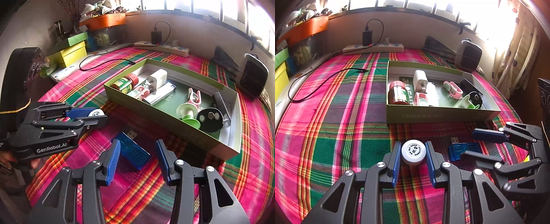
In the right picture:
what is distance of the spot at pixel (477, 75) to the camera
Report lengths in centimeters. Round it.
40
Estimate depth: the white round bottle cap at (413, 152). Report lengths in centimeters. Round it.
11
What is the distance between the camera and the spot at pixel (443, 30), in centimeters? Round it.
39
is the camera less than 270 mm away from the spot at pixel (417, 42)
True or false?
false
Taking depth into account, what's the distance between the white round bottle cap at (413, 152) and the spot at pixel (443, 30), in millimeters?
579
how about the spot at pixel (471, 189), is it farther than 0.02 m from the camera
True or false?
true
